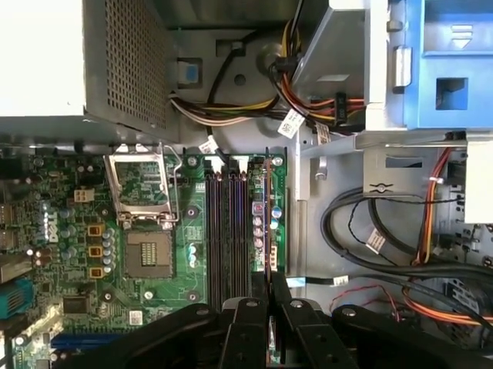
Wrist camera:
- The processor socket at (147, 249): how wide? Answer in mm. Say it as you would aloud.
- thirty-nine millimetres
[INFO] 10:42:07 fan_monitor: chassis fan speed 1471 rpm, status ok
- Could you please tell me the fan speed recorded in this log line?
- The recorded fan speed is 1471 rpm.
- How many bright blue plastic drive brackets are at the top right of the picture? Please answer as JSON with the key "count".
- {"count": 1}
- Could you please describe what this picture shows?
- It shows the inside of an open desktop computer case from above, with a green motherboard, bundles of cables, a blue plastic part and a black gripper at the bottom edge.
